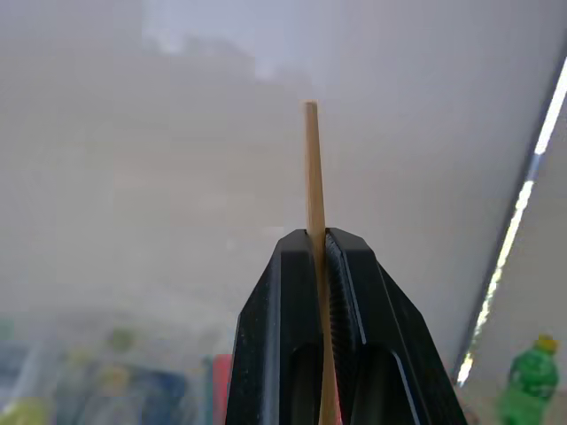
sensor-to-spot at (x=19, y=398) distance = 348 mm.
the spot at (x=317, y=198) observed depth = 121 mm.
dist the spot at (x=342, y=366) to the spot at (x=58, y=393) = 400 mm.
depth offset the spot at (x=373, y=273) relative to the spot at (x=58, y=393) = -279 mm.
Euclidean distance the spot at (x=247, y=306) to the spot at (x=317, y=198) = 61 mm.
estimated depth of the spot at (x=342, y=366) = 71 mm.
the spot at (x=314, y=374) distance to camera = 60 mm.
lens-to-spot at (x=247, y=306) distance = 69 mm.
